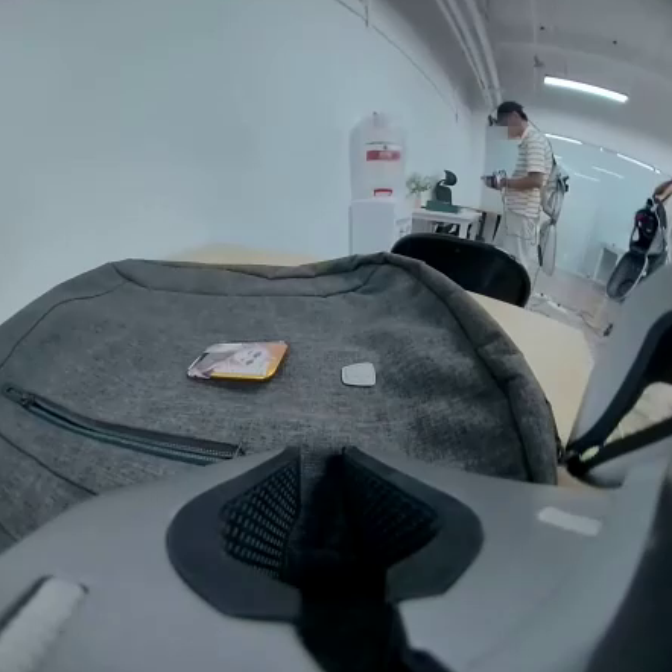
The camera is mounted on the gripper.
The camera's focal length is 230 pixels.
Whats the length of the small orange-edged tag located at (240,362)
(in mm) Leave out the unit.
56
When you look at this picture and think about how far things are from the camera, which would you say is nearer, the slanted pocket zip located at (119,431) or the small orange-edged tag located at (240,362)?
slanted pocket zip
